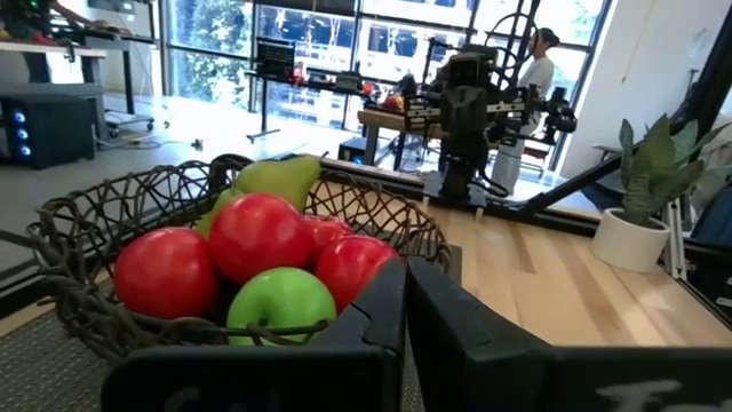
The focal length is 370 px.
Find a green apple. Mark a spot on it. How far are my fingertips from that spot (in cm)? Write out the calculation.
Where the fingertips would meet: pixel (403, 274), depth ≈ 11.0 cm
Green apple: pixel (283, 299), depth ≈ 25.8 cm
Forward = object depth − fingertip depth = 25.8 − 11.0 = 14.8 cm
Right of the fingertips ≈ -7.0 cm
Down from the fingertips ≈ 4.3 cm
Straight-line distance = √(forward² + right² + down²) = √(14.8² + (-7.0)² + 4.3²) = 16.9 cm
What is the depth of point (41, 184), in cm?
246.1
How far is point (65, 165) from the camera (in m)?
2.804
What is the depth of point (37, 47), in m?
2.460
